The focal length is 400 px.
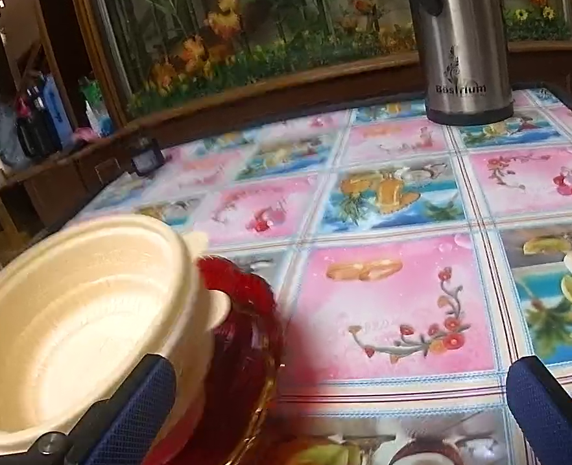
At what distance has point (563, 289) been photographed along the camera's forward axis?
20.0cm

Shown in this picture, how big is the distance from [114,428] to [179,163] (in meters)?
0.64

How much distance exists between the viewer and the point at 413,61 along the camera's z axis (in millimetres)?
1146

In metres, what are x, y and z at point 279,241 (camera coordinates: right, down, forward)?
(-0.006, 0.008, 0.348)

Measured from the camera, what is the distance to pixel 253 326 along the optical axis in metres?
0.21

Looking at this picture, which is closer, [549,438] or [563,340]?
[549,438]

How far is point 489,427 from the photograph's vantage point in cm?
15.0

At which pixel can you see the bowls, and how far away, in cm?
[68, 327], 20.9 cm

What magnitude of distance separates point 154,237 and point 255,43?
1340 millimetres

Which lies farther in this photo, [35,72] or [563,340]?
[35,72]

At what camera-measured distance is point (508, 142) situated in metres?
0.40

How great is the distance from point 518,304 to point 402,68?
1149 millimetres

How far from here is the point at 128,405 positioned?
3.33 inches

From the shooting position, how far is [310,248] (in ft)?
1.06

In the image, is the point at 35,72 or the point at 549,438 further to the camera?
the point at 35,72

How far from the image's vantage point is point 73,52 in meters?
1.50

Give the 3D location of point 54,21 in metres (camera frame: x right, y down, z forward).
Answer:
(-1.068, -0.931, 1.380)

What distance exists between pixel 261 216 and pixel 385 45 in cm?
107.4
